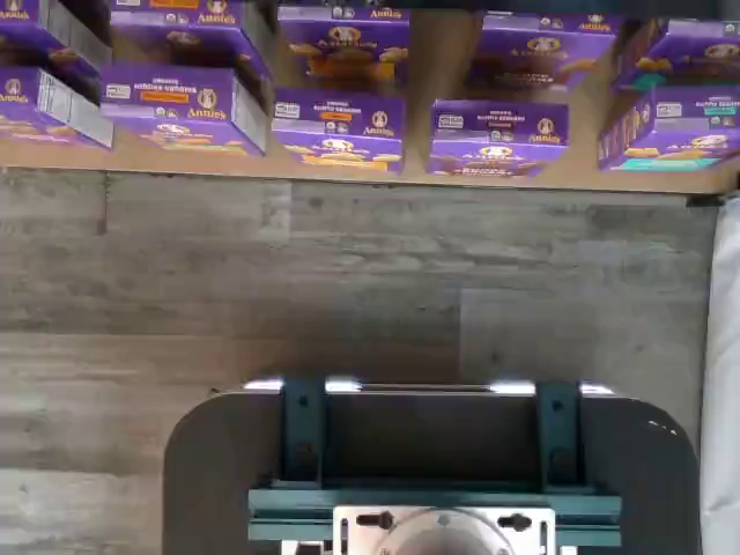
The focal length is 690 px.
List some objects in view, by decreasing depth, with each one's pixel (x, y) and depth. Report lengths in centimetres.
purple cracker box: [371, 44]; 79.0 cm
purple cracker box: [512, 50]; 77.9 cm
purple cracker box: [663, 50]; 77.5 cm
purple cracker box: [45, 29]; 75.8 cm
purple cracker box: [230, 32]; 75.1 cm
purple cracker box: [36, 105]; 73.8 cm
purple cracker box: [174, 108]; 72.9 cm
purple cracker box: [320, 127]; 72.9 cm
purple cracker box: [468, 138]; 72.8 cm
purple cracker box: [670, 128]; 72.3 cm

